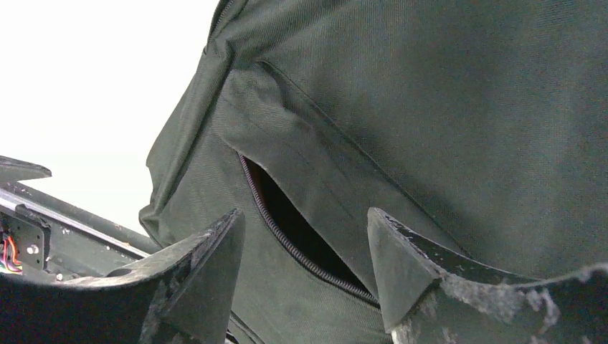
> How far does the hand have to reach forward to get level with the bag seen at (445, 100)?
6.8cm or so.
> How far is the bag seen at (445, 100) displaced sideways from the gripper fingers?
I'd say 8.2cm right.
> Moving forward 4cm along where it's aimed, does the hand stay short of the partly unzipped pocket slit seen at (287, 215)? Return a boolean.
false
